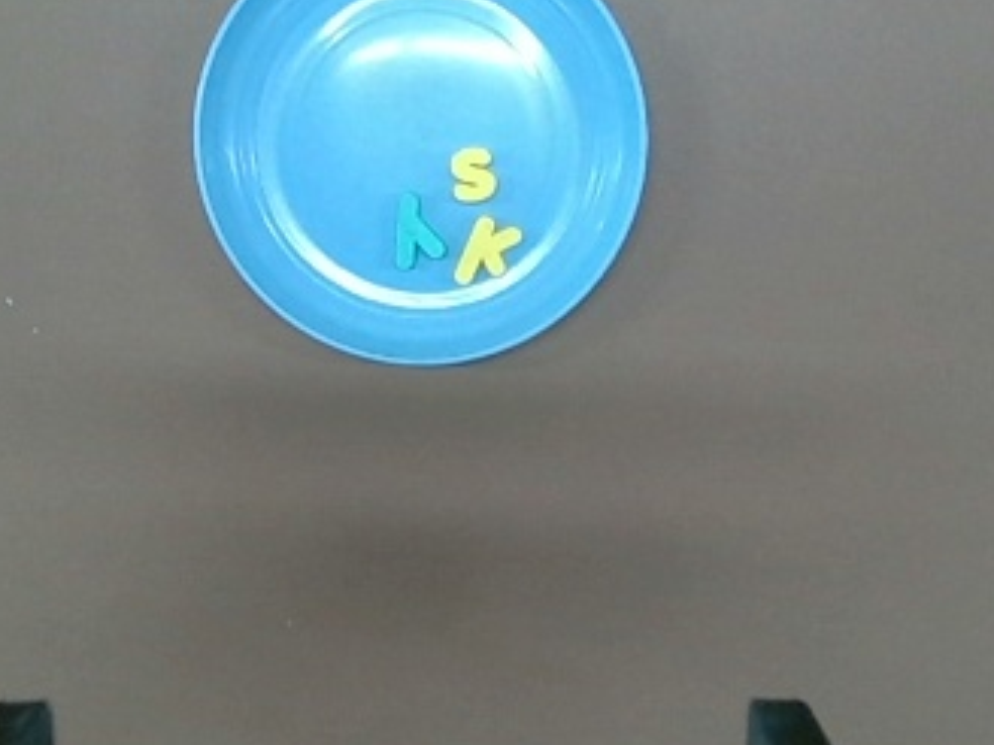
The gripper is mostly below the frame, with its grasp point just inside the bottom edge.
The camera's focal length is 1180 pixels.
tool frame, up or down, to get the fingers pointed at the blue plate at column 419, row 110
up

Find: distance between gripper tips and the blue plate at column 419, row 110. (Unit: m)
0.389 m

